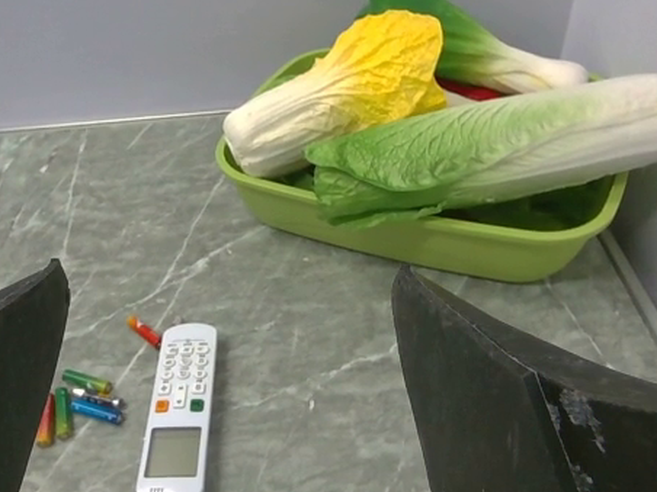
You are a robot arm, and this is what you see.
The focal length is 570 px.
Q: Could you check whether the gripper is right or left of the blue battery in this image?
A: right
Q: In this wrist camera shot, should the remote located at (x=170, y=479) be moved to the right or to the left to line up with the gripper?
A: right
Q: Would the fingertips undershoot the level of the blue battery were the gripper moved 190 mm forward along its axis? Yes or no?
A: No
